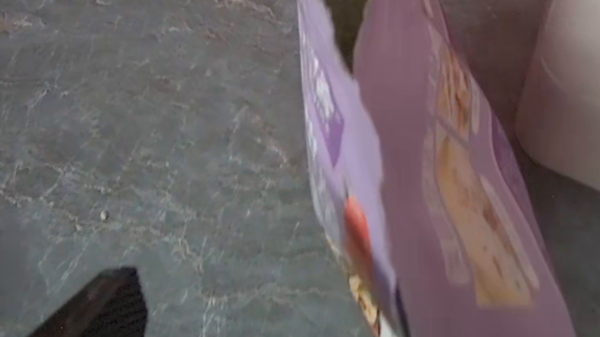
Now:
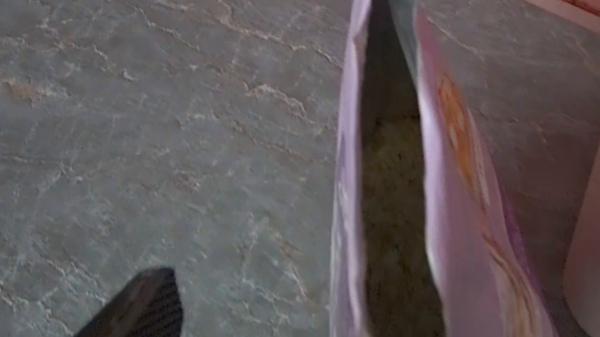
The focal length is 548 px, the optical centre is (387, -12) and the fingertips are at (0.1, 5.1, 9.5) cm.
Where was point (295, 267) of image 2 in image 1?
[276, 142]
